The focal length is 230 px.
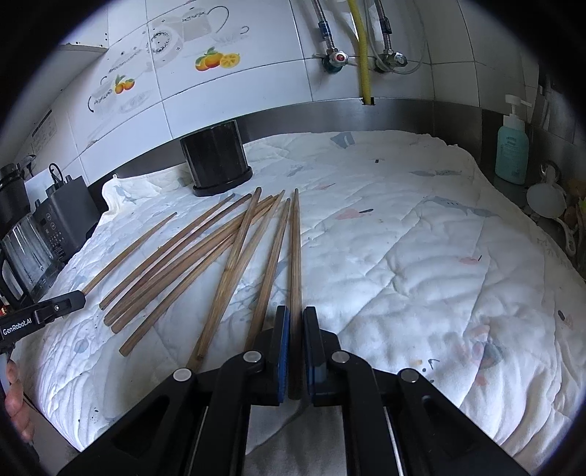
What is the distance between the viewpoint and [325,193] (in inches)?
10.41

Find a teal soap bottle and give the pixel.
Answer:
(513, 150)

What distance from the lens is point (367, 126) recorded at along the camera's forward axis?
1.393ft

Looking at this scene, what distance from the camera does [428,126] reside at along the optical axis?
420 mm

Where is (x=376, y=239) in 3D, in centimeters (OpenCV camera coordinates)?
(6.6, -1.1, 17.2)

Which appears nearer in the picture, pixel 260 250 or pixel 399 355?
pixel 399 355

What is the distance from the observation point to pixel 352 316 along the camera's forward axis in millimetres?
121

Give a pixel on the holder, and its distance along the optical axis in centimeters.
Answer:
(216, 161), 32.6 centimeters

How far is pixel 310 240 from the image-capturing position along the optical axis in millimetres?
189

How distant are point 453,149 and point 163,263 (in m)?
0.471

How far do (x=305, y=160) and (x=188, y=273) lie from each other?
1.027 ft

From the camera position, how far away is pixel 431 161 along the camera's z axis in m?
0.295

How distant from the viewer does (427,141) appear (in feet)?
1.179

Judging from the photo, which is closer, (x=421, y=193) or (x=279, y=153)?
(x=421, y=193)

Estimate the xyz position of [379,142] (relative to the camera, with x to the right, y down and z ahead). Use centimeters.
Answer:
(17.4, -22.4, 39.4)

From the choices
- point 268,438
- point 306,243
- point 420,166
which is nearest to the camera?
point 268,438

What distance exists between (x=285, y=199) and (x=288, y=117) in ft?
0.850

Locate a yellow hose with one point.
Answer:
(363, 48)

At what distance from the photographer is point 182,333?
0.130 m

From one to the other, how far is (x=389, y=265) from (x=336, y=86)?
0.453 meters
